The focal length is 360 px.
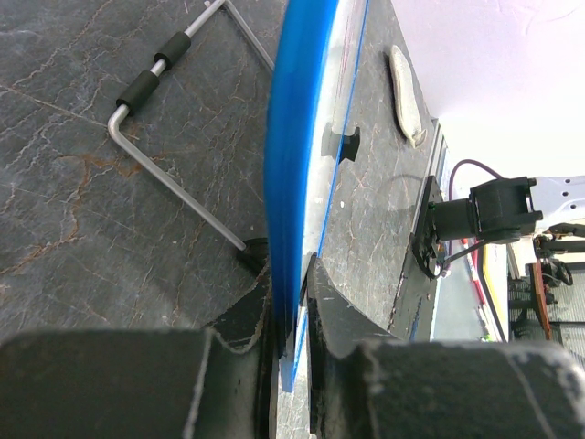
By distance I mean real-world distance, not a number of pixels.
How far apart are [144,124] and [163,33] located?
2.45 inches

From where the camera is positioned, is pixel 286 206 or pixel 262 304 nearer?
pixel 286 206

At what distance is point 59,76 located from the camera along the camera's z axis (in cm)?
15.9

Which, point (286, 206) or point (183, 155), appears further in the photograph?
point (183, 155)

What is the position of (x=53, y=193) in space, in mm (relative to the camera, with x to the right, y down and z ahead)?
(-103, -11, 150)

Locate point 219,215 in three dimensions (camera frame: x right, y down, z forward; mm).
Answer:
(-49, -3, 224)

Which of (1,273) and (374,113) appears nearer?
(1,273)

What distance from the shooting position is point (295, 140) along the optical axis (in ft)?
0.221

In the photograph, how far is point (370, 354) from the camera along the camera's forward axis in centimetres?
3.9

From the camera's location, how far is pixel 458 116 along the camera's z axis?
0.773 metres

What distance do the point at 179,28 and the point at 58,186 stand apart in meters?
0.128

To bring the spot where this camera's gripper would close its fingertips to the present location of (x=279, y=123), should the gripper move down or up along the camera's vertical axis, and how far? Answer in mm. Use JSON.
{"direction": "up", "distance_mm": 38}

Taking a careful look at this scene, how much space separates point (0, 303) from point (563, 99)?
874 millimetres

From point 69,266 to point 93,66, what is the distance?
0.097 metres

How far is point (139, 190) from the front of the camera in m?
0.182

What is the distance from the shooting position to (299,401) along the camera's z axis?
0.846ft

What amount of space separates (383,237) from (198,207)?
27.6 centimetres

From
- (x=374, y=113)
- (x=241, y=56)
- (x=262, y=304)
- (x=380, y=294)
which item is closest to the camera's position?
(x=262, y=304)

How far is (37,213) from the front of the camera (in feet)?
0.471

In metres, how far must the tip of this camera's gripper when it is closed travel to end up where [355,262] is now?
0.221

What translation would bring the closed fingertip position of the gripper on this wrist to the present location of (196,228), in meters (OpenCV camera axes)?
(-0.056, -0.015, 0.058)

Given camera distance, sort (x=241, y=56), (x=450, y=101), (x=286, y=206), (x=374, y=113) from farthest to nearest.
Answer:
(x=450, y=101) → (x=374, y=113) → (x=241, y=56) → (x=286, y=206)

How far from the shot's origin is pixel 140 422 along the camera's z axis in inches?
1.14

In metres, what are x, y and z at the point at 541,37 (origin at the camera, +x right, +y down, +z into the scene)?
(0.429, -0.323, 0.625)

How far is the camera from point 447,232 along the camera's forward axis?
553 millimetres

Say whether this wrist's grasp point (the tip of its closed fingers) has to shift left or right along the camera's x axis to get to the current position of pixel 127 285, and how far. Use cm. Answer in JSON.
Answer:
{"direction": "left", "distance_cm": 7.9}

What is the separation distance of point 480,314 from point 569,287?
7.213 ft
